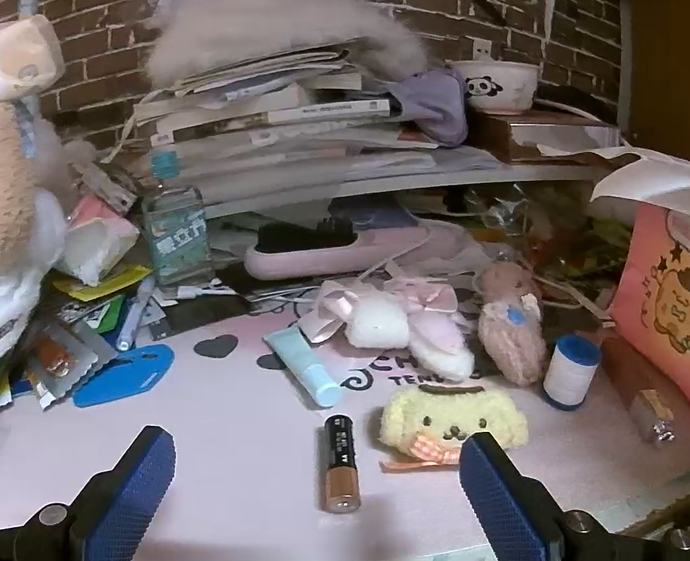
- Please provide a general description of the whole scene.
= The photograph shows a cluttered desk set against a brick-patterned wall, with a gripper's two blue-padded fingers visible at the lower edge. A battery, a light blue tube, a yellow plush dog face and other small items lie on the pale surface. Behind them are a pink hairbrush, a bottle, and a shelf stacked with books and papers.
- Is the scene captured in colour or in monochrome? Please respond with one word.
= Colour
- Relative to the camera, is the point at <273, 388> farther off than the point at pixel <214, 443>? (Y/N)
= Y.
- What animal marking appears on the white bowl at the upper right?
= A panda
